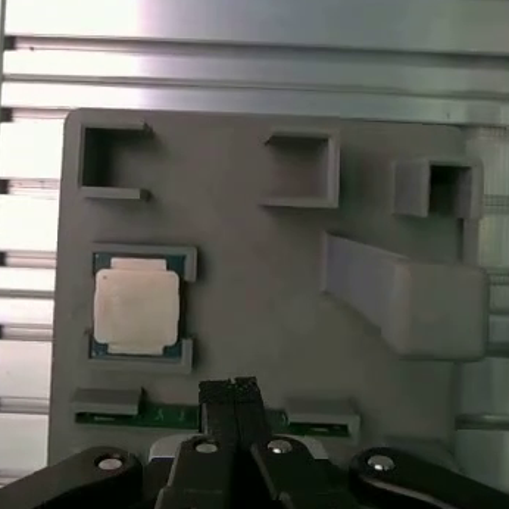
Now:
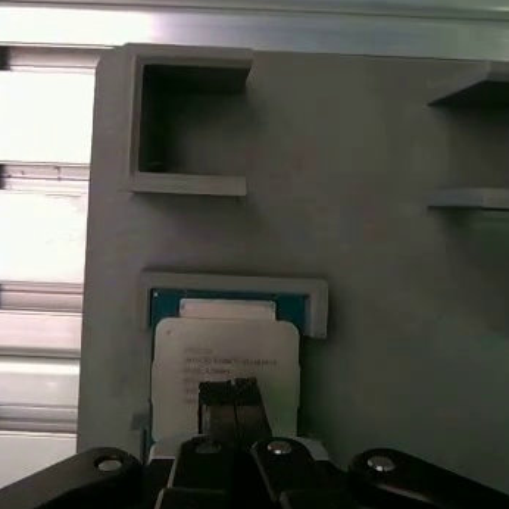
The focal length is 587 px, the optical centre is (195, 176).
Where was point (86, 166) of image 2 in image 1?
[58, 181]
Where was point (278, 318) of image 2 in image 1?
[168, 269]
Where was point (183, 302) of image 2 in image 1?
[112, 260]
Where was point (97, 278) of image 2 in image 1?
[64, 248]
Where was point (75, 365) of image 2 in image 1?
[51, 299]
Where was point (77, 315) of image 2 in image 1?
[52, 269]
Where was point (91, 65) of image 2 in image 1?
[63, 118]
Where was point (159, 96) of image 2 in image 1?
[100, 140]
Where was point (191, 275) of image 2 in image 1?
[118, 245]
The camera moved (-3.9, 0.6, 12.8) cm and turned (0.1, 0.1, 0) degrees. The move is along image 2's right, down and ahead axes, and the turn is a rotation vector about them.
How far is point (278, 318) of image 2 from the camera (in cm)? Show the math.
Same point in image 1: (168, 269)
Lens distortion: small
Without the rotation = (168, 269) rotated by (-0.1, -0.1, 0) degrees = (167, 270)
Parallax in x = 167 - 278 = -111 px
Pixels from centre = 167 - 195 = -28 px
Depth = (focal length * move right - pixels from centre * move ahead) / parallax = (587 * (-3.9) - (-28) * 12.8) / (-111) = (-2289.3 - (-358.4)) / (-111) = -1930.9 / (-111) = 17.4 cm
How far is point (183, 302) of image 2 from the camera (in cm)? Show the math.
Same point in image 1: (112, 260)
Lens distortion: small
Without the rotation = (112, 260) rotated by (-0.1, -0.1, 0) degrees = (111, 261)
Parallax in x = 111 - 183 = -72 px
Pixels from centre = 111 - 195 = -84 px
Depth = (focal length * move right - pixels from centre * move ahead) / parallax = (587 * (-3.9) - (-84) * 12.8) / (-72) = (-2289.3 - (-1075.2)) / (-72) = -1214.1 / (-72) = 16.9 cm
